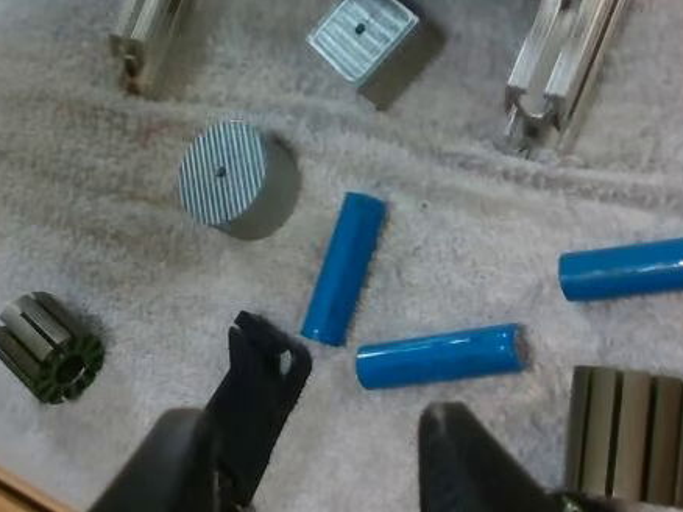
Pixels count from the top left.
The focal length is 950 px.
What gripper opening do I need for the blue cylinder at pixel column 462, row 355? -> 1.6 cm
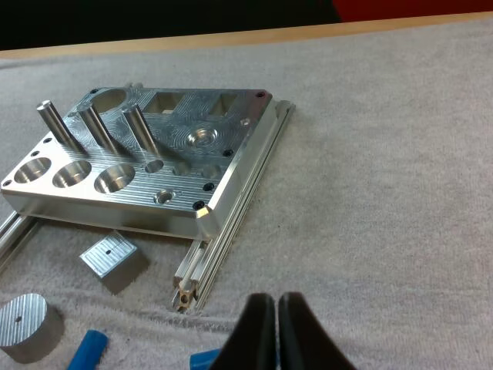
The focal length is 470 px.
What gripper opening do I need for the square grey block at pixel column 113, row 258? -> 3.9 cm
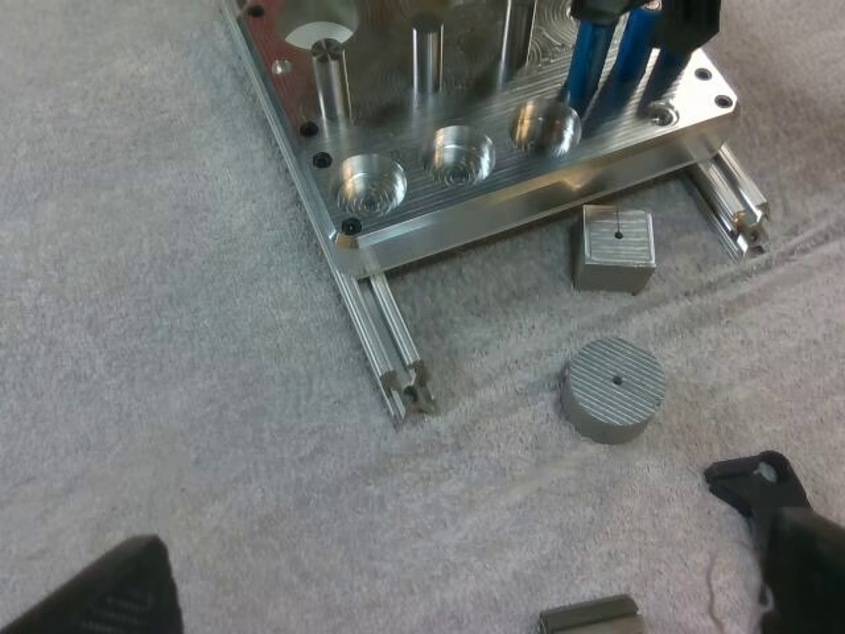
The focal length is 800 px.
What gripper opening do I need for the round grooved disc at pixel column 614, row 386? -> 4.7 cm
